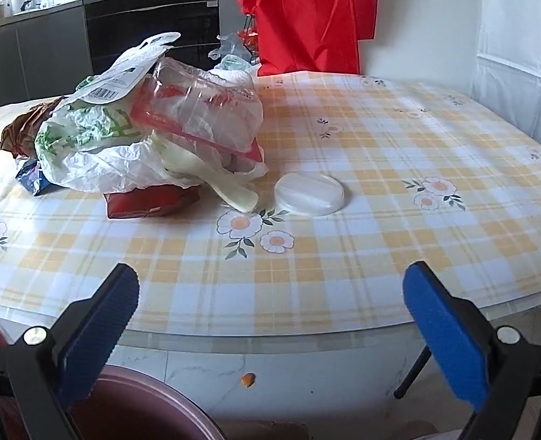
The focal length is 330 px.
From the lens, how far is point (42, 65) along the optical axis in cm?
163.1

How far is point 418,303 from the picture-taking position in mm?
100

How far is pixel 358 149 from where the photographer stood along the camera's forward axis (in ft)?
1.286

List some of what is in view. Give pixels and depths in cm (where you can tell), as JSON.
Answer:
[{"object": "round white lid", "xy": [310, 192], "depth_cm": 30.6}, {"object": "bin", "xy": [185, 412]}]

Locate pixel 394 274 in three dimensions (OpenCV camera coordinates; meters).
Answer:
(0.092, 0.043, 0.234)

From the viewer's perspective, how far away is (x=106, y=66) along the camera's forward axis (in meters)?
1.844

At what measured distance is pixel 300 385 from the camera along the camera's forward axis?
64.0 centimetres

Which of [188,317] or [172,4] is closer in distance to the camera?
[188,317]

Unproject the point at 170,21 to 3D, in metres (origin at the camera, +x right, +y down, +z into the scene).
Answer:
(-0.633, -1.208, 1.712)

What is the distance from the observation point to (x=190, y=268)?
0.243m

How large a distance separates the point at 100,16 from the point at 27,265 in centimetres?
211.1

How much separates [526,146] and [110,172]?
1.831 feet

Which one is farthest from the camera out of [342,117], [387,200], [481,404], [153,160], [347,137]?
[342,117]

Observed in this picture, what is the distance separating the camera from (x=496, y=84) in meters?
0.613

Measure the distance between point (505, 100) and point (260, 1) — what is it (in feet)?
2.014

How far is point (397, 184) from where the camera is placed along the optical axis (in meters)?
0.328

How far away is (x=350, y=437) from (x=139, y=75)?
690 millimetres

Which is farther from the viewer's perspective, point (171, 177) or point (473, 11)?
point (473, 11)
